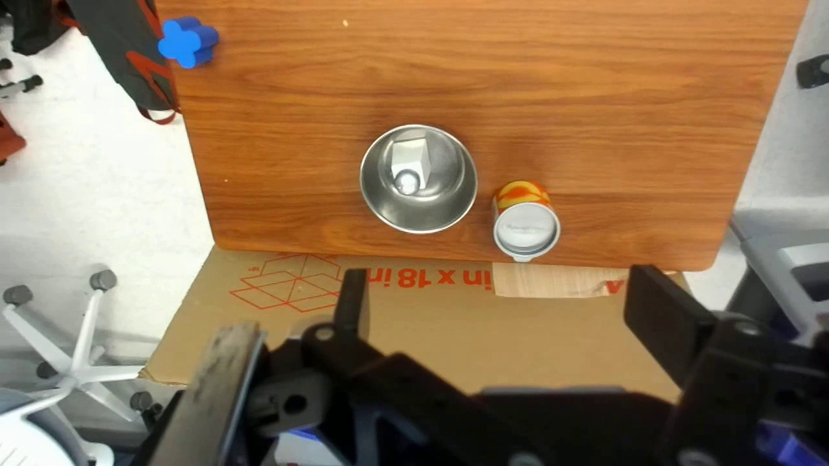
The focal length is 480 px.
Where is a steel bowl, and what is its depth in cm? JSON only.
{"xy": [418, 217], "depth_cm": 52.4}
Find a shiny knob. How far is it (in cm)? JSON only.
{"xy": [407, 182], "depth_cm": 44.7}
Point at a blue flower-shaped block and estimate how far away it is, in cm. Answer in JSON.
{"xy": [186, 41], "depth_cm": 43.5}
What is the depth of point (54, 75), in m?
1.21
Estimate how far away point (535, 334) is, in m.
0.53
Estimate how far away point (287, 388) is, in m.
0.11
